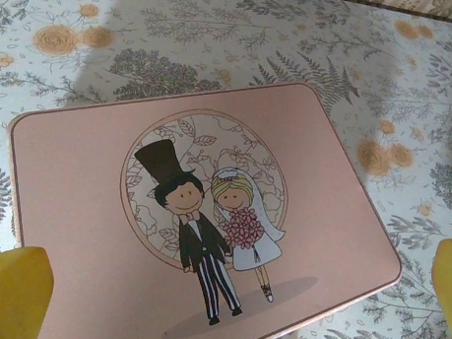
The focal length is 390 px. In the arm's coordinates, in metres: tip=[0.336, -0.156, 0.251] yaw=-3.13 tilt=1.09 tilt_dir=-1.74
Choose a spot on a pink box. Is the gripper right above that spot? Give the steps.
Pink box: pixel (94, 212)
Going straight down, the gripper lands at: (152, 333)
Gap right in the image: about -0.043 m
Gap up in the image: about 0.065 m
Image right, in the arm's axes = (cos(yaw), sin(yaw)) = (cos(-3.13), sin(-3.13)) = (-1.000, -0.012)
Image up, in the arm's axes = (-sin(yaw), cos(yaw)) = (0.012, -1.000)
Move = gap right * image right + gap up * image up = -0.043 * (-1.000, -0.012) + 0.065 * (0.012, -1.000) = (0.044, -0.064) m
Goal = tip + move = (0.336, -0.156) + (0.044, -0.064) = (0.380, -0.220) m
Distance to move = sqrt(0.044^2 + (-0.064)^2) = 0.078 m
Lined up (within 0.02 m)? 0.078 >= 0.02, so no
